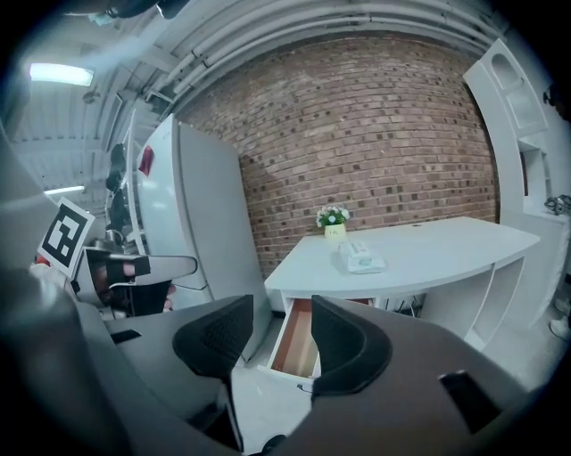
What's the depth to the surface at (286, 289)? 14.2 in.
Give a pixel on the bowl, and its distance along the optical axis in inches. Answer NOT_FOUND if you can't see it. NOT_FOUND
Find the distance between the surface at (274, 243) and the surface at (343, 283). 29.4 in.
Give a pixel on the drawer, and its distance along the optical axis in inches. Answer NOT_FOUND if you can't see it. (295, 343), 15.9 in
